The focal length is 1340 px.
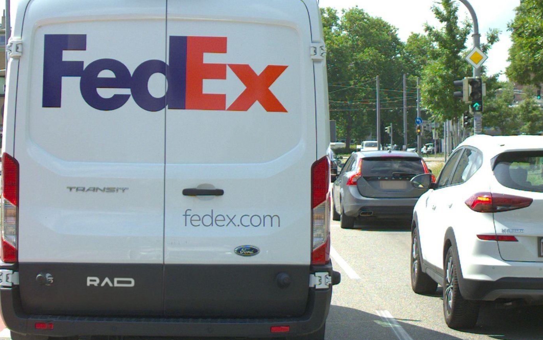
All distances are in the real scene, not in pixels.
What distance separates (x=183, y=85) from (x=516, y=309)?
4.68 m

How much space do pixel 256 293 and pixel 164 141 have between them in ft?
3.26

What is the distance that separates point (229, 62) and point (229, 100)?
8.4 inches

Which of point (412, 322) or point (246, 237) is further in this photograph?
point (412, 322)

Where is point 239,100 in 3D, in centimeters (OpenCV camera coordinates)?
(-18, -39, 763)

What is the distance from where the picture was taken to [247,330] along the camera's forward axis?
7553 millimetres

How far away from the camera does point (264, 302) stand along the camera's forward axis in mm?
7558

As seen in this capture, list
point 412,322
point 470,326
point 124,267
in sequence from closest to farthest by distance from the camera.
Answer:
1. point 124,267
2. point 470,326
3. point 412,322

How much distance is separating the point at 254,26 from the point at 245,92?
0.38 m

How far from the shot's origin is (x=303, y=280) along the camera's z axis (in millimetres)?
7601

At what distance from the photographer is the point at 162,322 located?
24.8 feet

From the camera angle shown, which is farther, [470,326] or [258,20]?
[470,326]

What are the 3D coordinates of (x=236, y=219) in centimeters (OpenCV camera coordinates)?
(-20, 28, 758)

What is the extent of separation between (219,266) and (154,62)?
1203mm

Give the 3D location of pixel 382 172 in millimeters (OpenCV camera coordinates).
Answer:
(2009, 37, 24272)

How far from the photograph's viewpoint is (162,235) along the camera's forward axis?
7.55 metres

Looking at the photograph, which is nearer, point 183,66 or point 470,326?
point 183,66

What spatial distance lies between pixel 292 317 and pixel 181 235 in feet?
2.52

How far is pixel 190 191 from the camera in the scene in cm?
756

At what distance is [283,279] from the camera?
7.56m

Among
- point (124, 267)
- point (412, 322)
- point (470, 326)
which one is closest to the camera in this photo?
point (124, 267)

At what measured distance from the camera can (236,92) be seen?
25.0 feet

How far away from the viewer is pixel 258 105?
762cm
